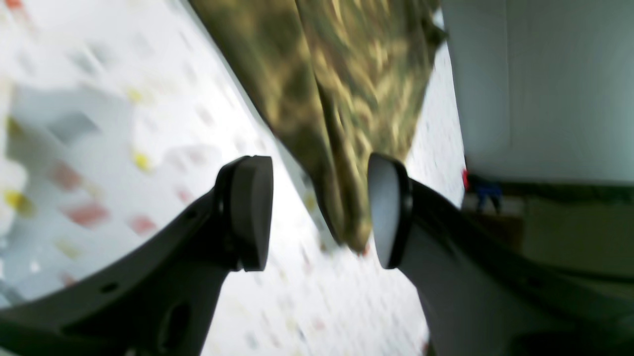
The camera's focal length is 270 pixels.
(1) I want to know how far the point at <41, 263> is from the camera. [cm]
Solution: From the lens, the point at <41, 263> is about 11.7 cm away.
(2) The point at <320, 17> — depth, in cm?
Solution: In this image, the depth of the point at <320, 17> is roughly 24.9 cm.
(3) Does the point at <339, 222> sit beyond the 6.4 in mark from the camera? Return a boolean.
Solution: True
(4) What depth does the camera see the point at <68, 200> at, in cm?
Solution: In camera coordinates, the point at <68, 200> has a depth of 12.3 cm.
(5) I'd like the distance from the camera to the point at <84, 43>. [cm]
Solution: Along the camera's viewing axis, the point at <84, 43> is 12.5 cm out.
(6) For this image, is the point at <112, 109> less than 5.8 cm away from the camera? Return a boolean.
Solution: False
